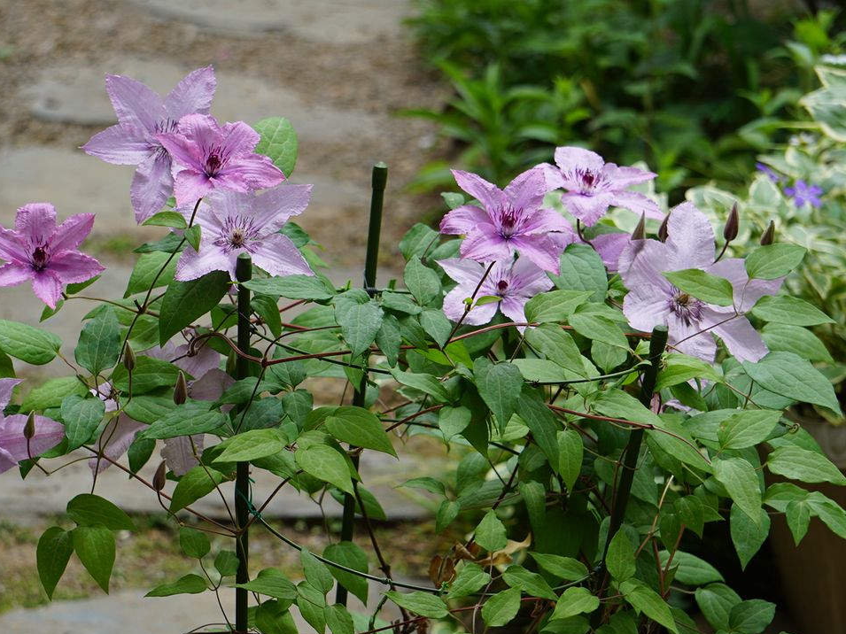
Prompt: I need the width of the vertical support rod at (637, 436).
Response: 0.9 cm

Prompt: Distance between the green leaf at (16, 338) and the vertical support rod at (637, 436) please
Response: 44.7 cm

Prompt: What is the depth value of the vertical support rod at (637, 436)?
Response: 117.2 cm

